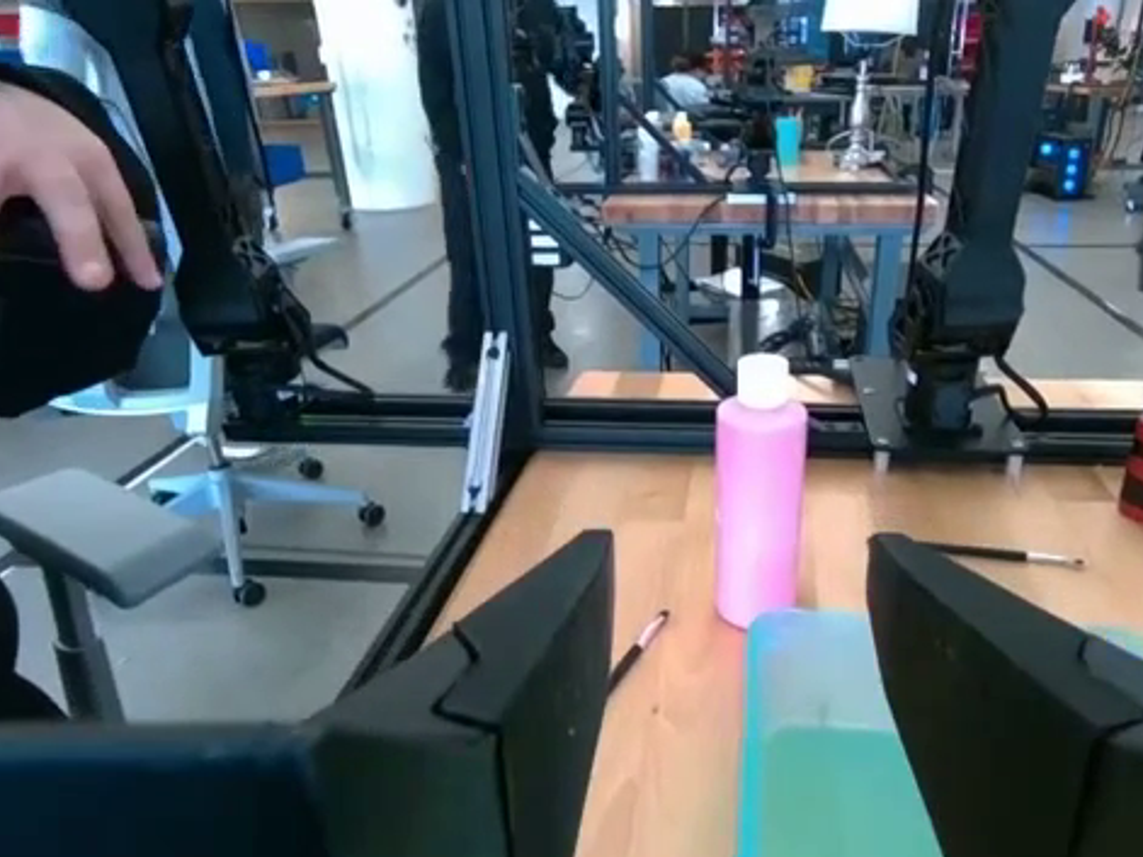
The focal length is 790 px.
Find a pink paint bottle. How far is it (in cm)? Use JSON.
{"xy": [763, 421], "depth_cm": 41.7}
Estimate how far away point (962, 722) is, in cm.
8.0
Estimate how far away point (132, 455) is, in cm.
243.3
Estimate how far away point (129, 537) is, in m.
0.788
